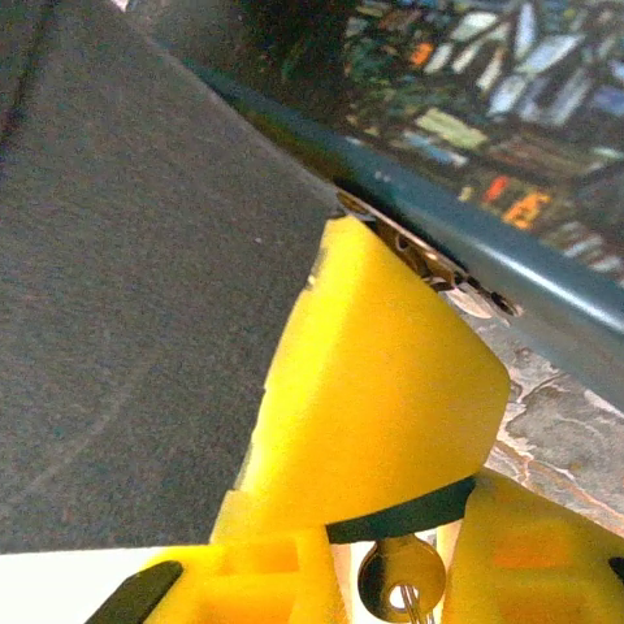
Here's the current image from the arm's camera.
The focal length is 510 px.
How far does the brass key at (393, 572) sit from the gripper fingertips?
A: 23 mm
B: 45 mm
Answer: A
